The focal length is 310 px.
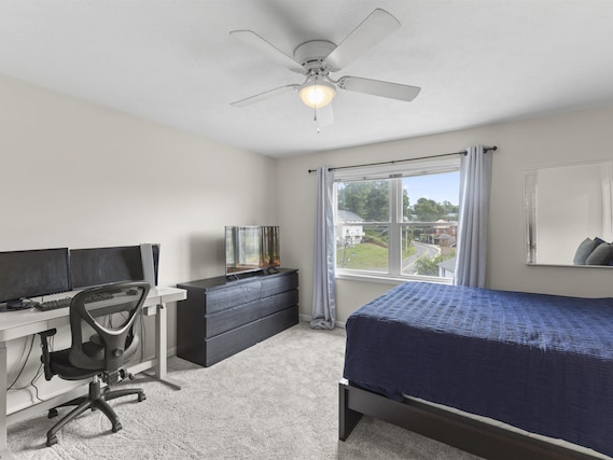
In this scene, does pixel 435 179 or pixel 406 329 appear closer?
pixel 406 329

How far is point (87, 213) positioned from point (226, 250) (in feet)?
4.50

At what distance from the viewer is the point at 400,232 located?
4.04 metres

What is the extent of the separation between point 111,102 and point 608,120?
174 inches

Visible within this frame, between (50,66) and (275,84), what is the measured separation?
154 centimetres

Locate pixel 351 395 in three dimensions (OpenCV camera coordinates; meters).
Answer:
(0.29, 1.08, 2.02)

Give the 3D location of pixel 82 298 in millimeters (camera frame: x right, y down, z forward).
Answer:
(-1387, 427, 1881)

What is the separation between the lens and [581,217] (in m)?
2.94

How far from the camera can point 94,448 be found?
74.3 inches

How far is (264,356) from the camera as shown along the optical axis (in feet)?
10.8

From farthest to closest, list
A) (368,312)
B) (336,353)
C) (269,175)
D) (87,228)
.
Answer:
(269,175)
(336,353)
(87,228)
(368,312)

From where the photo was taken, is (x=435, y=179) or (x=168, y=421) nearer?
(x=168, y=421)

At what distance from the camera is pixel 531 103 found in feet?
9.05

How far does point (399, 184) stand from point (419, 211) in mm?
432

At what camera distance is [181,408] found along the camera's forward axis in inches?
91.2

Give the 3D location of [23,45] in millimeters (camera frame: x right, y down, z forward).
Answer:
(-1715, -1113, 1832)

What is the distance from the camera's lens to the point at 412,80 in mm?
2318

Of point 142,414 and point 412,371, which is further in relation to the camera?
point 142,414

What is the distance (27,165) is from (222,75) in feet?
5.37

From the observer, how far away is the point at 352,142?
13.1ft

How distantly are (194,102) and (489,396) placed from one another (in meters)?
2.97

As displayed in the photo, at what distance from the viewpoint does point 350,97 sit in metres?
2.62

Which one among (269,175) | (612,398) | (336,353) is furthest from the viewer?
(269,175)
